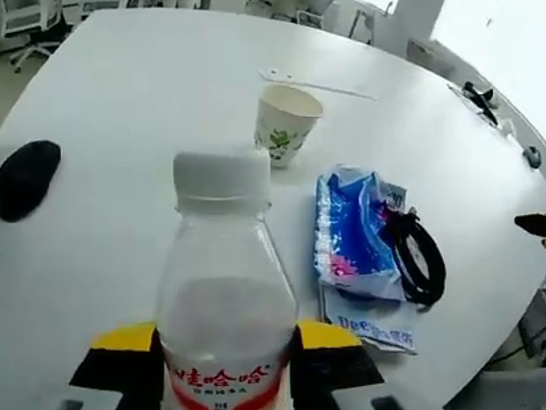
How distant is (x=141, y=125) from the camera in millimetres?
317

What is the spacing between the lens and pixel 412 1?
2259 millimetres

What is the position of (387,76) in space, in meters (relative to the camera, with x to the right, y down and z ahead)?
(0.399, -0.419, 0.811)

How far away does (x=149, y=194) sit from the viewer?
256 mm

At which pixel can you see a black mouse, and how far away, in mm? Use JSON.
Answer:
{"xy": [27, 178], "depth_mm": 194}

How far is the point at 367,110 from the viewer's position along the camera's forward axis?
1.782ft

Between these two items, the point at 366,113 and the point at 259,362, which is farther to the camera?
the point at 366,113

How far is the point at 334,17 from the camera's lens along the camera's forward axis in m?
2.915

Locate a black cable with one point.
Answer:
[418,256]

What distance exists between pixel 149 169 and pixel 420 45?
261.9 centimetres

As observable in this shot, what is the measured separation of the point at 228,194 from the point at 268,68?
1.789 ft

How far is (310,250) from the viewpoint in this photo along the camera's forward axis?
271 millimetres

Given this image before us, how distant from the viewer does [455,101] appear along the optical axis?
1.040 metres

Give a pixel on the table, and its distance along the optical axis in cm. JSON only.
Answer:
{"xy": [126, 84], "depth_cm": 37.3}

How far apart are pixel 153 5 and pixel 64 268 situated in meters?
2.956

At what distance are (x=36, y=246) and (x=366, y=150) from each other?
45.5 centimetres

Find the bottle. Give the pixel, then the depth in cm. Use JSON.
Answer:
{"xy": [221, 323], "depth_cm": 7.7}

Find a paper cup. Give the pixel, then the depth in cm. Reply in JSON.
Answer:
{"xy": [286, 124], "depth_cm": 28.3}

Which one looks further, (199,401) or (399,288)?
(399,288)

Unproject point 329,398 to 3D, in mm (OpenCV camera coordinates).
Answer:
(17, 50, 60)

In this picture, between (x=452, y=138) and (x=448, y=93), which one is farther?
(x=448, y=93)

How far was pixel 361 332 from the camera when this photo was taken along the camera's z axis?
20.2cm

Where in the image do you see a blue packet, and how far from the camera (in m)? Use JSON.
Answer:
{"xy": [351, 232], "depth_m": 0.264}
